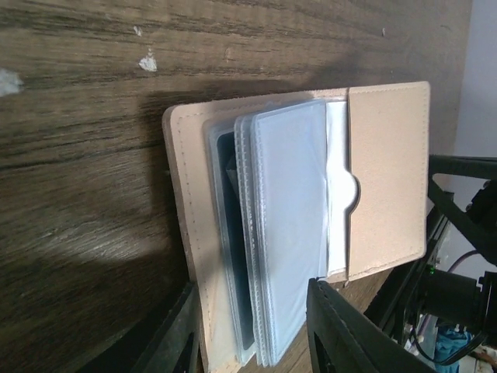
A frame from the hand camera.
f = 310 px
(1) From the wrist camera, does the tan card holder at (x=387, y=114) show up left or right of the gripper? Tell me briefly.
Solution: Right, no doubt.
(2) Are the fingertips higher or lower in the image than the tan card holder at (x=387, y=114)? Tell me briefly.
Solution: In the image, the fingertips appear lower than the tan card holder at (x=387, y=114).
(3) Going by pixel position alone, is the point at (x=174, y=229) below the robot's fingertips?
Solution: No.
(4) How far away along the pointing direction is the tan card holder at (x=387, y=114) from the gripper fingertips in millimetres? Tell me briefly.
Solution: 84 mm in the pointing direction.
